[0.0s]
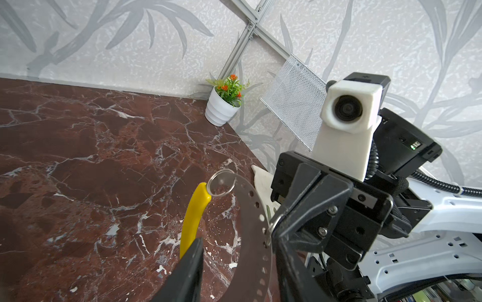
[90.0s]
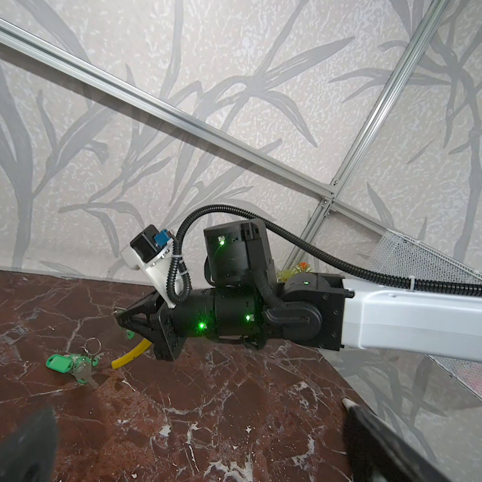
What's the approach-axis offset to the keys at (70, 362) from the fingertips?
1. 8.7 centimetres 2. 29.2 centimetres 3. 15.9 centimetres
2. 29.2 centimetres
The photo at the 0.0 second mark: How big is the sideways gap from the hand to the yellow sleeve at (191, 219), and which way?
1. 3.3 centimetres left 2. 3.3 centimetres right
1. 3.3 centimetres left
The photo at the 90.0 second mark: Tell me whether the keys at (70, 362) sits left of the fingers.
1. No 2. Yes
2. Yes
